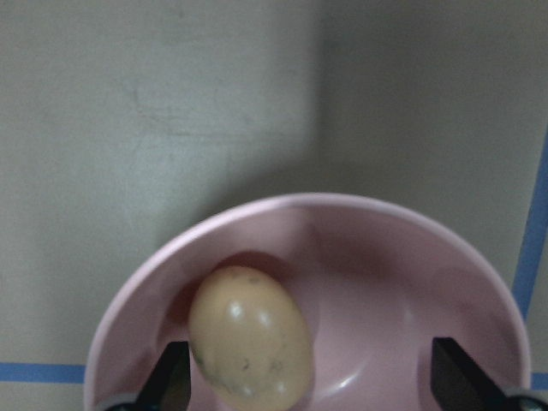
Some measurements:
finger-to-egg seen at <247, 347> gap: 35 millimeters
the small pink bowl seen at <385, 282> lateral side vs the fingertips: right
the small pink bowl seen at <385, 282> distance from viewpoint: 157 millimeters
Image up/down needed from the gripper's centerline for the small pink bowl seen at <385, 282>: up
